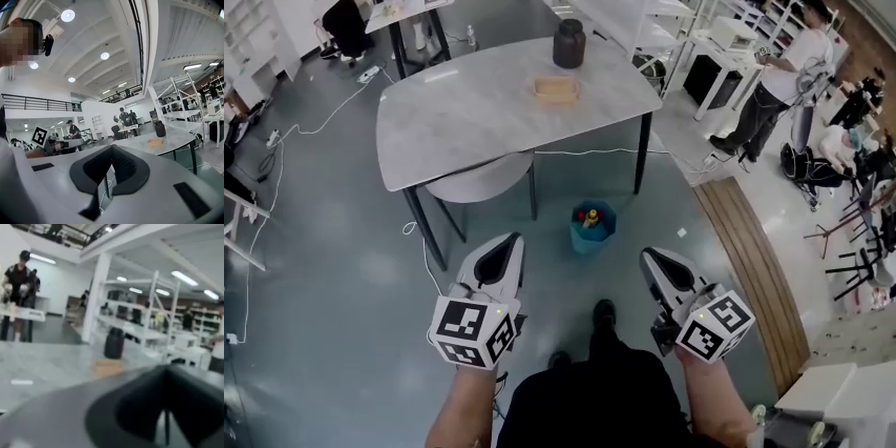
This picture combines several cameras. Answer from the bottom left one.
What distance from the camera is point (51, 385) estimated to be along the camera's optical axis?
25.60 inches

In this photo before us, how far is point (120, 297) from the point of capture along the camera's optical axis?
278.5 centimetres

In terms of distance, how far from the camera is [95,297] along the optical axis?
345.7 centimetres

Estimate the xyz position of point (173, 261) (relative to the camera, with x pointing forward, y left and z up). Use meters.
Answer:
(3.170, -1.572, 1.989)

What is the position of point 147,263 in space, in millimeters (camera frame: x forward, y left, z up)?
(3903, -1026, 2243)

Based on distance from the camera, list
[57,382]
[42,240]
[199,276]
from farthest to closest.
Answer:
[42,240], [199,276], [57,382]

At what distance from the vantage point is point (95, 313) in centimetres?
354.7

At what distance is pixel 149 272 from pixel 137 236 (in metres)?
2.647

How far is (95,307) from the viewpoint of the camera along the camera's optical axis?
3511 mm

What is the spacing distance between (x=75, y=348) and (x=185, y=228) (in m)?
1.898

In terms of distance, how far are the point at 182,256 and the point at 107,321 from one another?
227.8 centimetres

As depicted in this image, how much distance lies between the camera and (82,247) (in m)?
5.223

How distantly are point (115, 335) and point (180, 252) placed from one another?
276.3 cm

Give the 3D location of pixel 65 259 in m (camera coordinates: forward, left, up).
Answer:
(4.901, 1.869, 2.665)

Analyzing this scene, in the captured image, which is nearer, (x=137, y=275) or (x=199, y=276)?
(x=199, y=276)

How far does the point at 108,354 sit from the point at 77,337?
323.4 centimetres

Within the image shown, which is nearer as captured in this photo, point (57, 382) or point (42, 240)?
point (57, 382)

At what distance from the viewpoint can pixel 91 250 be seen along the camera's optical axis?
13.074 ft

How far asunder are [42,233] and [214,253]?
562.9 centimetres

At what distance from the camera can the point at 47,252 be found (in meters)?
4.534

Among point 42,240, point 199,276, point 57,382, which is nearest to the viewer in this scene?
point 57,382

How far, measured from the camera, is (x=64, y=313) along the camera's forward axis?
6.415 meters
